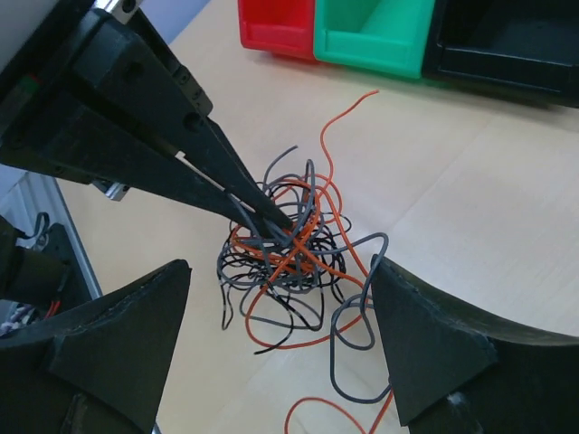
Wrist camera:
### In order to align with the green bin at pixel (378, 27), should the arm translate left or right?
Pretty sure it's right.

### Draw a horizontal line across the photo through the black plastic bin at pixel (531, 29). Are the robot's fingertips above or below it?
In the photo, the robot's fingertips are below the black plastic bin at pixel (531, 29).

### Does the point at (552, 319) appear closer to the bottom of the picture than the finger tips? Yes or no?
Yes.

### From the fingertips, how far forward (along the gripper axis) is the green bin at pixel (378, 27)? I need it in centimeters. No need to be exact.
Roughly 33 centimeters.

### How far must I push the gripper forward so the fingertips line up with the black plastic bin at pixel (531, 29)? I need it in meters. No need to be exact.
Close to 0.24 meters.

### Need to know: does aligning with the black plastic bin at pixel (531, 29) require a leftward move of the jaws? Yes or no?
No.

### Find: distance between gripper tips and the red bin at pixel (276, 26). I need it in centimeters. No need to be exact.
Approximately 35 centimeters.

